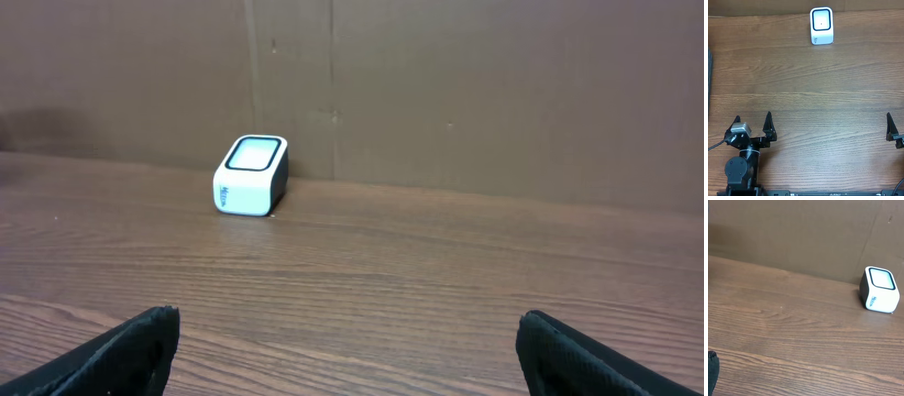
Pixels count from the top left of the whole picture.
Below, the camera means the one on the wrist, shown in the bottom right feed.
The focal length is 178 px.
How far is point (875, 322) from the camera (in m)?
0.450
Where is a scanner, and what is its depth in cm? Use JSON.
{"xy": [880, 290], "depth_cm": 47.5}
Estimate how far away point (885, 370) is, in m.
0.320
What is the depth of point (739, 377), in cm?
25.4
